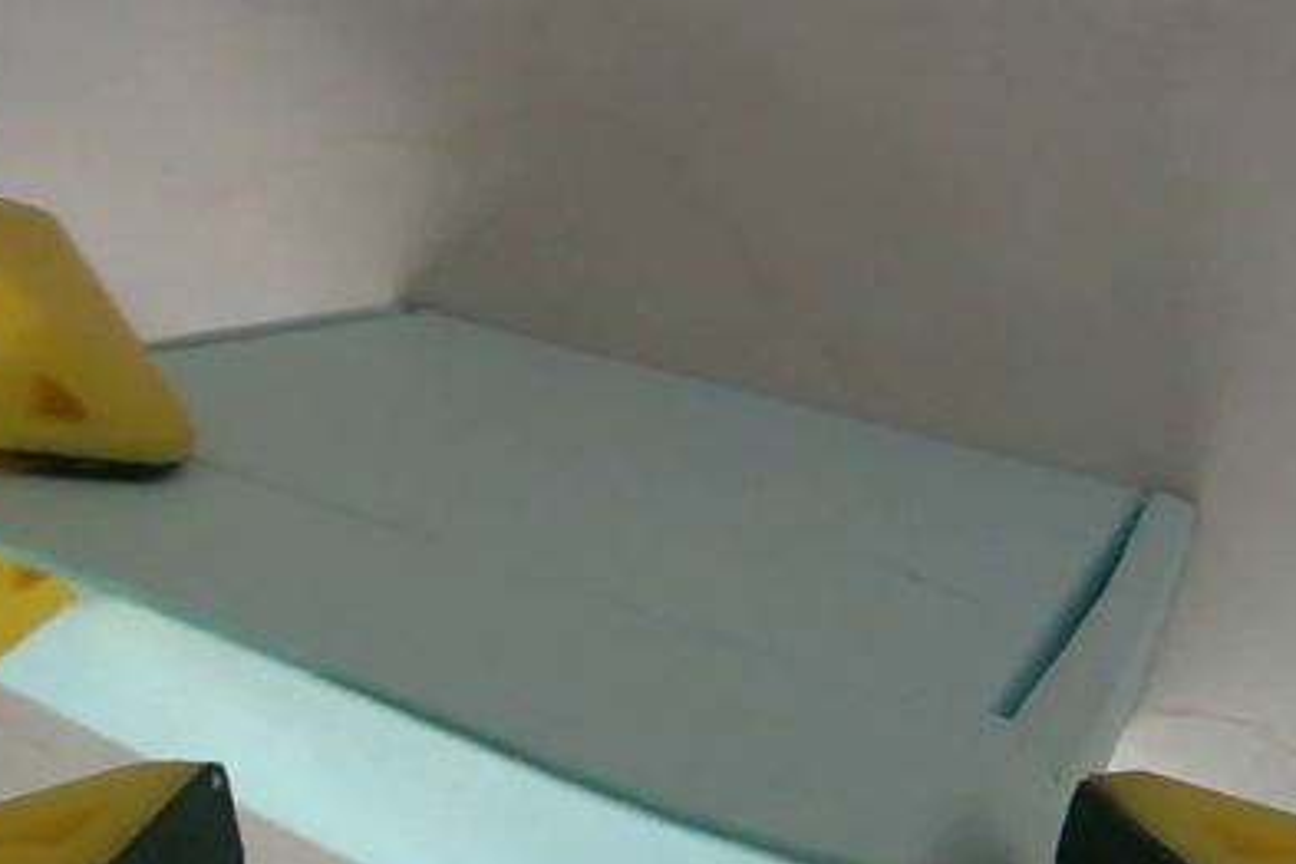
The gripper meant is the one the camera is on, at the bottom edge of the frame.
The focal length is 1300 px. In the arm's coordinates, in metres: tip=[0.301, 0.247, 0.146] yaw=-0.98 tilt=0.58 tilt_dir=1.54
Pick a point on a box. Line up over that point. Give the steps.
Box: pixel (572, 595)
Where the gripper would land: (725, 757)
Error right in the picture ≈ -0.021 m
Error up in the picture ≈ 0.007 m
Picture right, in the arm's axes = (cos(yaw), sin(yaw)) = (cos(-0.98), sin(-0.98)) = (0.557, -0.830)
Picture up, in the arm's axes = (-sin(yaw), cos(yaw)) = (0.830, 0.557)
Move = error right × picture right + error up × picture up = -0.021 × (0.557, -0.830) + 0.007 × (0.830, 0.557) = (-0.006, 0.021) m
New position = tip + move = (0.301, 0.247) + (-0.006, 0.021) = (0.295, 0.268) m
Distance to move = √((-0.006)² + 0.021²) = 0.022 m
Already lined up (within 0.02 m)? 0.022 ≥ 0.02, so no
